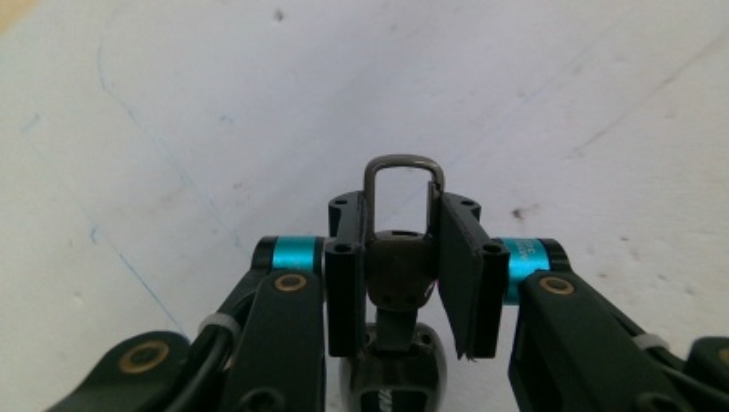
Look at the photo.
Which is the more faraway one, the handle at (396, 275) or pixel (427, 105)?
pixel (427, 105)
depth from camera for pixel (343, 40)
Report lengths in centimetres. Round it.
19
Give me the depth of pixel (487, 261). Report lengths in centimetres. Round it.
7
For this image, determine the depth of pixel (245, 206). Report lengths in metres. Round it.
0.19
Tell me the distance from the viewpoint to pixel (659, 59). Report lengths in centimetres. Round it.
18
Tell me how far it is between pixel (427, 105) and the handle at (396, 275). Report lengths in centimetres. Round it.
12
